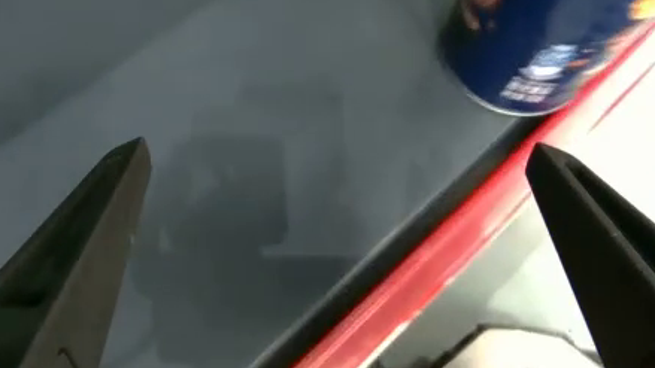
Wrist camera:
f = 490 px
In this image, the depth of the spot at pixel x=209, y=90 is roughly 8.3 inches.
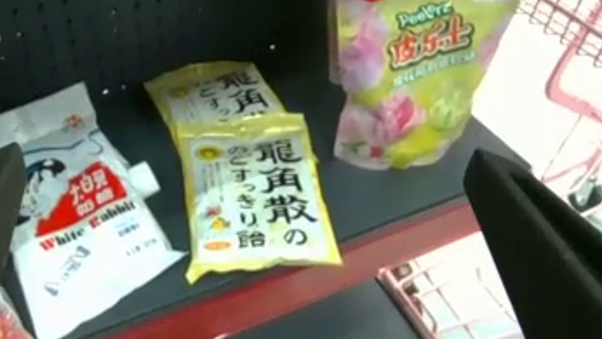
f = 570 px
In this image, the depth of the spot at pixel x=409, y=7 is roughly 20.7 inches.
